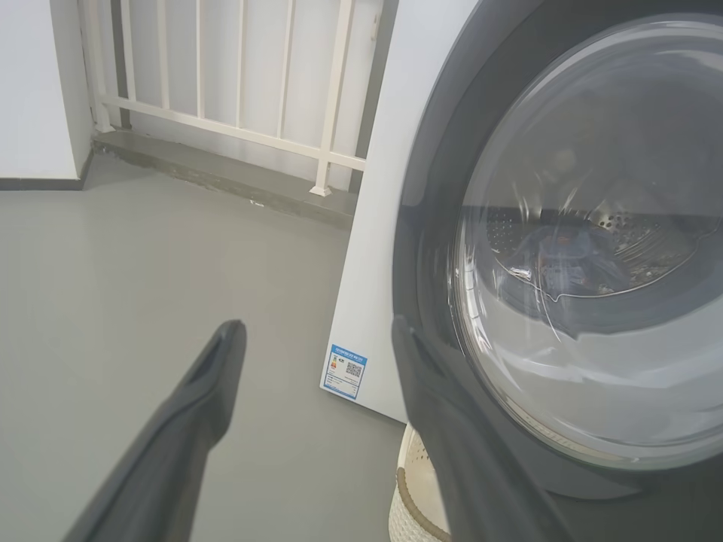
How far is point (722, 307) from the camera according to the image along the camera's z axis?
0.452 metres

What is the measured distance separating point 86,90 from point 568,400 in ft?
5.418

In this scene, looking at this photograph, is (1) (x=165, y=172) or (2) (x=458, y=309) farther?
(1) (x=165, y=172)

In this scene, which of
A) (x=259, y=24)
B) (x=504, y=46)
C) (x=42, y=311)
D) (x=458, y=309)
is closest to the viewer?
(x=504, y=46)

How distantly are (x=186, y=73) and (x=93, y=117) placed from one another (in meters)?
0.453

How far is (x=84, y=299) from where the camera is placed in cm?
77.7

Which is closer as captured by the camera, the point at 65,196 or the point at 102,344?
the point at 102,344

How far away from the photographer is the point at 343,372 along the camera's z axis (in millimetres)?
654

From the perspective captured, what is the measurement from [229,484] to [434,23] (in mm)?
638

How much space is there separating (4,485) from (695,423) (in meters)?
0.914

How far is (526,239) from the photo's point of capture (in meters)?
0.501

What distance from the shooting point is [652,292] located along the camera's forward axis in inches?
18.68

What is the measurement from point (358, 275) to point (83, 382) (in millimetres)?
519

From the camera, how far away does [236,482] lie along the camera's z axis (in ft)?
1.718

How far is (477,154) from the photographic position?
426 millimetres

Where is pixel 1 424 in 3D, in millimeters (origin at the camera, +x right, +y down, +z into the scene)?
(-553, 239, 508)

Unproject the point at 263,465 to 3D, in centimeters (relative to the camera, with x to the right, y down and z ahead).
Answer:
(-14.8, 29.6, 55.4)

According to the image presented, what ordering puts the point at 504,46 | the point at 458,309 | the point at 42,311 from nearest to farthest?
the point at 504,46
the point at 458,309
the point at 42,311

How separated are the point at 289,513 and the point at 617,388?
1.549ft

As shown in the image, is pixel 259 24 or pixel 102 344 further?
pixel 259 24

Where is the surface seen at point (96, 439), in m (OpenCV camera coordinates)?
(-0.404, 0.259, 0.529)

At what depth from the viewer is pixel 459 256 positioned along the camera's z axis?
490mm

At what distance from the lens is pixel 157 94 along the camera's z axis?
1.256m
